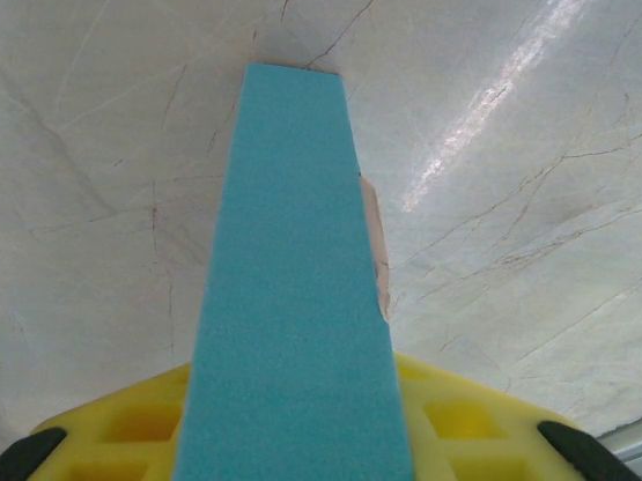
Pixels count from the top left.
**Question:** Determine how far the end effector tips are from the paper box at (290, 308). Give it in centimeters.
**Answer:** 3.1 cm

